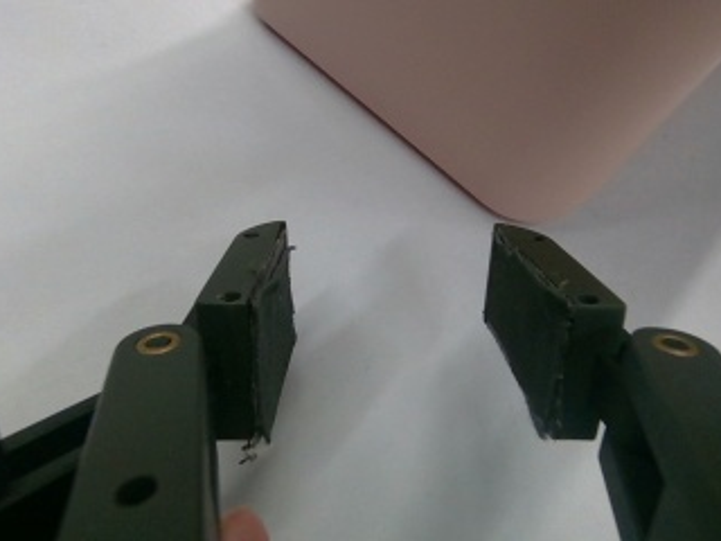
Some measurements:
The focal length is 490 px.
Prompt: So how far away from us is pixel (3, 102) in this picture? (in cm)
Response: approx. 14cm

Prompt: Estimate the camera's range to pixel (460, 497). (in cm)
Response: approx. 11cm

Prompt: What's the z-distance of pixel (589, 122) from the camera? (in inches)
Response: approx. 5in

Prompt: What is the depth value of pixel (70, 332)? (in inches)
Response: approx. 4in

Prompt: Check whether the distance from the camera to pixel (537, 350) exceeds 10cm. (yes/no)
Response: no

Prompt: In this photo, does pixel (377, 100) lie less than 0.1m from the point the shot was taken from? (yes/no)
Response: no

